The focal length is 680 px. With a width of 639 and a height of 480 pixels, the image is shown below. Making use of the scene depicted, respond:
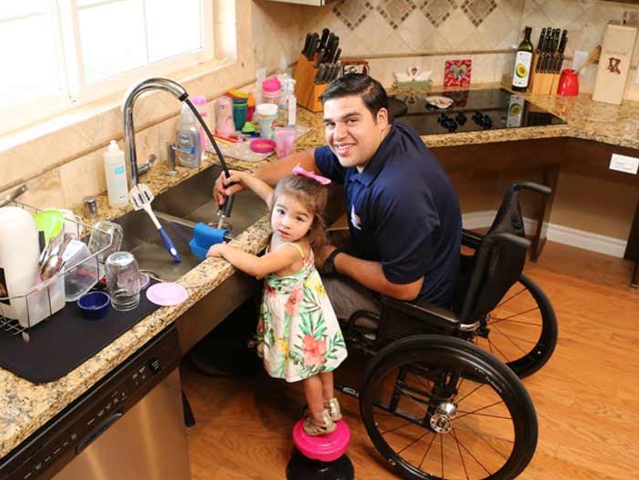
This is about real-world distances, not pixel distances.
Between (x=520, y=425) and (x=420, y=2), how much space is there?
2.19 m

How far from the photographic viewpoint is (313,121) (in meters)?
2.98

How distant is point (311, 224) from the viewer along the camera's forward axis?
2050 millimetres

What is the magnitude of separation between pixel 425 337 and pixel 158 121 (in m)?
1.20

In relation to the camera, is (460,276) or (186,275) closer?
(186,275)

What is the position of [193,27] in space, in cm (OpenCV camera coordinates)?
(-50, -84, 268)

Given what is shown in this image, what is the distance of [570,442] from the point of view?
2.50m

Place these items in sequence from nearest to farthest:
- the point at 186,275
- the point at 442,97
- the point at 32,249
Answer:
the point at 32,249 → the point at 186,275 → the point at 442,97

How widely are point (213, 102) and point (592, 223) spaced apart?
219 centimetres

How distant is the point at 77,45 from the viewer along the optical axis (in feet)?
6.90

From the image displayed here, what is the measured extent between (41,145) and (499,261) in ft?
4.42

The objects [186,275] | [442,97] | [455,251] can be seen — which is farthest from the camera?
[442,97]

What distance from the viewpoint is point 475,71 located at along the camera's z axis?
361 cm

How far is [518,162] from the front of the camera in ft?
10.3

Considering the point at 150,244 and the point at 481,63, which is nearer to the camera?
the point at 150,244

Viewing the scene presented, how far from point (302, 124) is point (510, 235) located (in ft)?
4.43

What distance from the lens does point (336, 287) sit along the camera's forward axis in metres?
2.28

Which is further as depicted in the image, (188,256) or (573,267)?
(573,267)

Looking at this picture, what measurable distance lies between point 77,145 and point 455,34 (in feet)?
7.03

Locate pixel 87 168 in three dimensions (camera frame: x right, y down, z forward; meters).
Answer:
(-0.74, -0.23, 2.14)

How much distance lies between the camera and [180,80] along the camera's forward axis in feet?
8.21

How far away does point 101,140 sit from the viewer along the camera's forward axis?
2179 millimetres

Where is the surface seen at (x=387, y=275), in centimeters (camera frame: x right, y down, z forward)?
(20, 11, 205)
